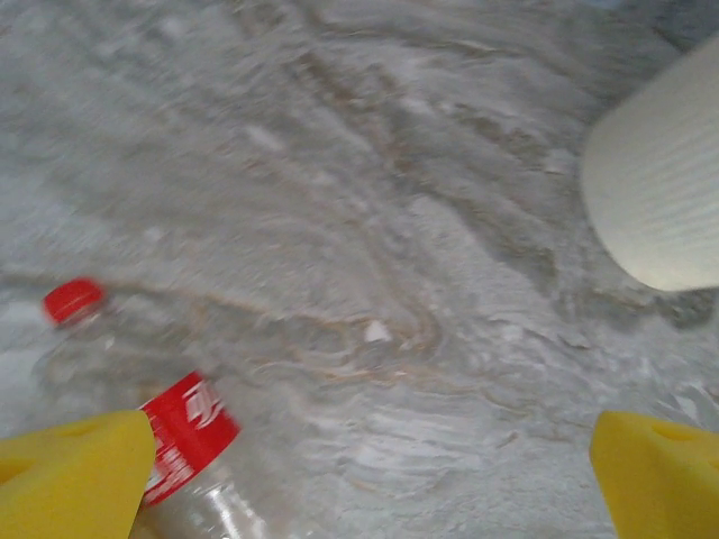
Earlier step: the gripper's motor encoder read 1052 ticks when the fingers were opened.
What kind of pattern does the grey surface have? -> Swirling, marble-like veins
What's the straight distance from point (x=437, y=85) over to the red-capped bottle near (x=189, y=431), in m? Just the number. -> 0.373
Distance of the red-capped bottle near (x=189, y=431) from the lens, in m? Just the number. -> 0.232
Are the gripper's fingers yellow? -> Yes, the gripper's fingers are yellow.
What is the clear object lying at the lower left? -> A plastic bottle
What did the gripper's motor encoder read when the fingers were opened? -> 1052 ticks
